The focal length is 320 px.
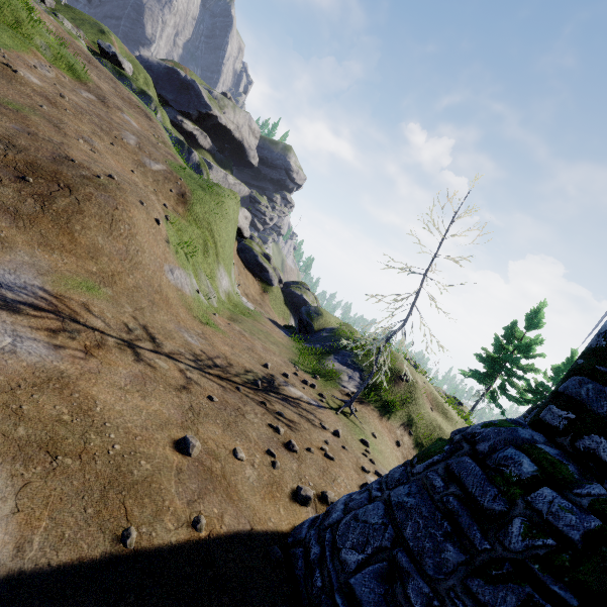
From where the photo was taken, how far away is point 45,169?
31.9ft

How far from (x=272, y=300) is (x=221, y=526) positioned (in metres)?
36.4

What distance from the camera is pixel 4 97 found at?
1208 centimetres

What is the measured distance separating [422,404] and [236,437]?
12643 millimetres

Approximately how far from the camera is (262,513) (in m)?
4.45

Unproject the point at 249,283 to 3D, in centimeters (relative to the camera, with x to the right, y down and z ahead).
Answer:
(-623, -233, 3758)

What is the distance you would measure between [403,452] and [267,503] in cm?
978

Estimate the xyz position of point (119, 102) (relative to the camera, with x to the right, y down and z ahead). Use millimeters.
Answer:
(-14207, -15512, 25270)

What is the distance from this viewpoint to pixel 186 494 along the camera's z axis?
3.83 metres

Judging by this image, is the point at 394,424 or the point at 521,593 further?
the point at 394,424

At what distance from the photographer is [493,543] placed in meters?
3.01

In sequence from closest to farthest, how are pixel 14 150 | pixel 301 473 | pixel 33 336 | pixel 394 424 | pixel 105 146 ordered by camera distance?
pixel 33 336, pixel 301 473, pixel 14 150, pixel 394 424, pixel 105 146

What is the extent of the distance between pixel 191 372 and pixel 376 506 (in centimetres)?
499

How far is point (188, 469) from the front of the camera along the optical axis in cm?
424

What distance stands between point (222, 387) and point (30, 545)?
5.02 meters

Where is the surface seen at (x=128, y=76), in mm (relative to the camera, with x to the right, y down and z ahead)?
(-21953, -28511, 41089)

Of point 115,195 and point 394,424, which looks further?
point 394,424

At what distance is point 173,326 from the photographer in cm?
944

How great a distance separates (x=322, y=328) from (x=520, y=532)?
900 inches

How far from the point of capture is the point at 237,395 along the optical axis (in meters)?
7.65

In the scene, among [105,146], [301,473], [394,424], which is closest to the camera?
[301,473]

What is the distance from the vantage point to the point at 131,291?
30.3ft

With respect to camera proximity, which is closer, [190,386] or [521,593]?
[521,593]
